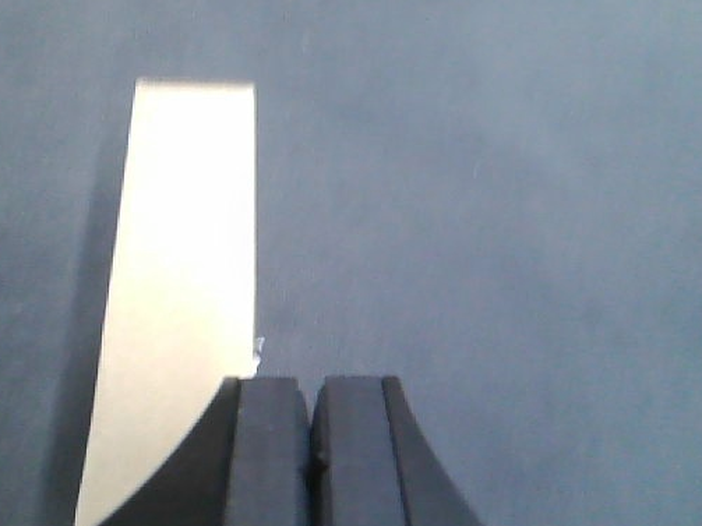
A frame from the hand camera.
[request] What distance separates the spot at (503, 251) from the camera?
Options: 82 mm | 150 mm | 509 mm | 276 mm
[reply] 509 mm
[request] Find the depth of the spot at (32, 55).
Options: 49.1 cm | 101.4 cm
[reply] 49.1 cm
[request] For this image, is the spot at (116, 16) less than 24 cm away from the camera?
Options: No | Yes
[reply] No
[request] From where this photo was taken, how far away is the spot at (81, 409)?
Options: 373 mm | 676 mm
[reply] 373 mm
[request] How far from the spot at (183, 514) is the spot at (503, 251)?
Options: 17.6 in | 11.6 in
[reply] 17.6 in
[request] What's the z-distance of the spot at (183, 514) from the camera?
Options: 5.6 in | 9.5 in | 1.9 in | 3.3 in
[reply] 3.3 in
